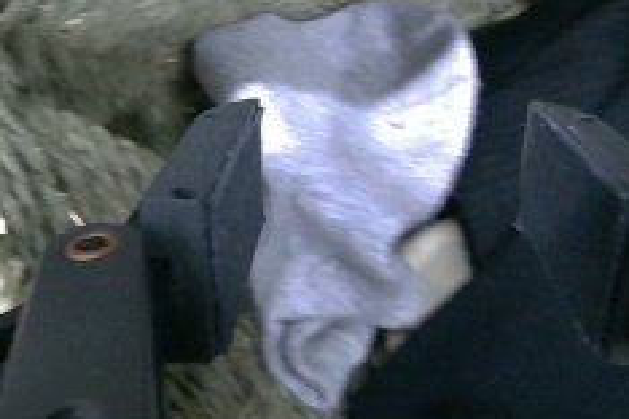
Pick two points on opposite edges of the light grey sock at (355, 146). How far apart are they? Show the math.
Actual span ≈ 8.9 cm
Edge pixels: (324, 18), (399, 328)
Span in pixels = √((399 - 324)² + (328 - 18)²) = 319 px
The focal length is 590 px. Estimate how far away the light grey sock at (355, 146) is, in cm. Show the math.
Distance from the camera = focal length · actual span / span in pixels = 590 · 8.9 / 319 = 16.5 cm
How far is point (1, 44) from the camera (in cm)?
9.8
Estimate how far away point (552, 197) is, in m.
0.096
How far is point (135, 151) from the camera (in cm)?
13.1
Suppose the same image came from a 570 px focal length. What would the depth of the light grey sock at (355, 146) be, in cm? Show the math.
Distance from the camera = focal length · actual span / span in pixels = 570 · 8.9 / 319 = 15.9 cm
